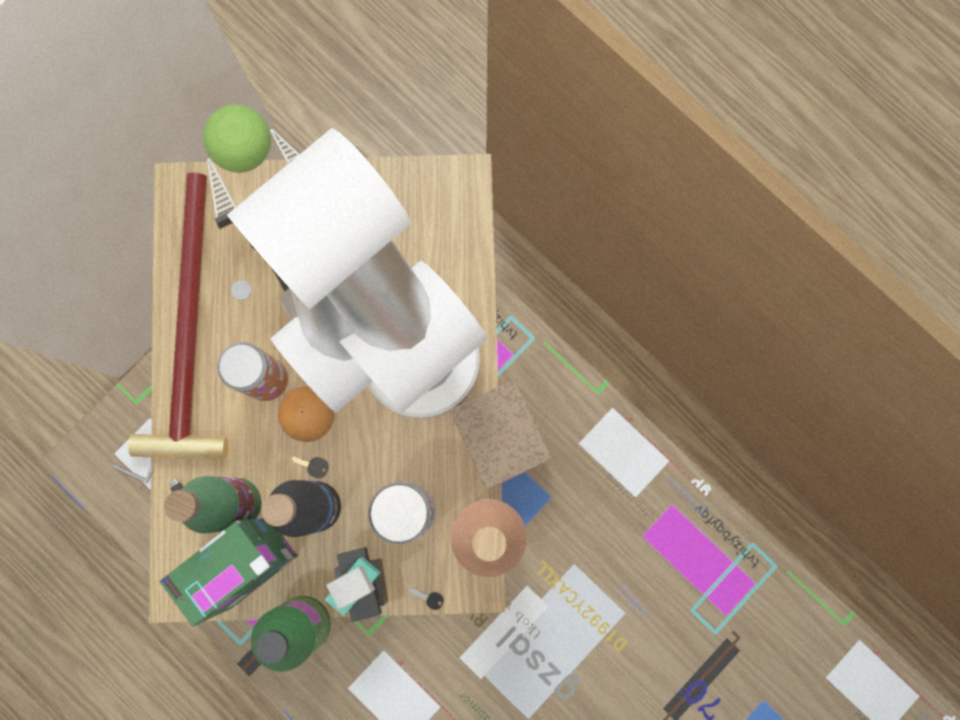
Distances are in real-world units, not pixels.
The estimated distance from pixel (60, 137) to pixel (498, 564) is 0.81 meters.
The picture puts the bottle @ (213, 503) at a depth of 1.05 meters.
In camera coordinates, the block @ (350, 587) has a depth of 1.07 meters.
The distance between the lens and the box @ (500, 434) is 1.15 meters.
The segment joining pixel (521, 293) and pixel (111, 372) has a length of 0.85 meters.
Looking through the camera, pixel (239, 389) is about 1.11 meters away.
